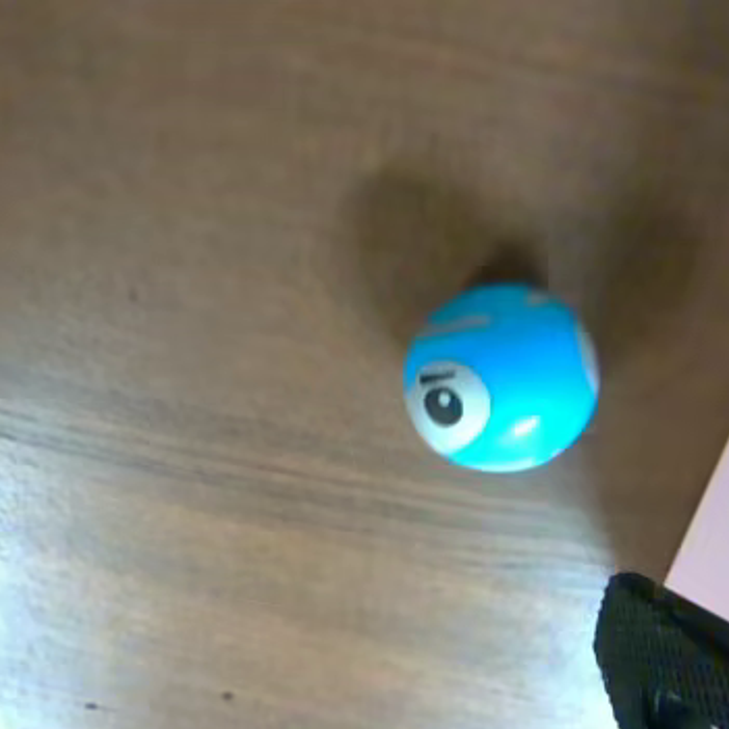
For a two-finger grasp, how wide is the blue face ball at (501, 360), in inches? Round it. It's about 2 inches across.
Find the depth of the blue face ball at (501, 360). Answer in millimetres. About 194 millimetres from the camera.
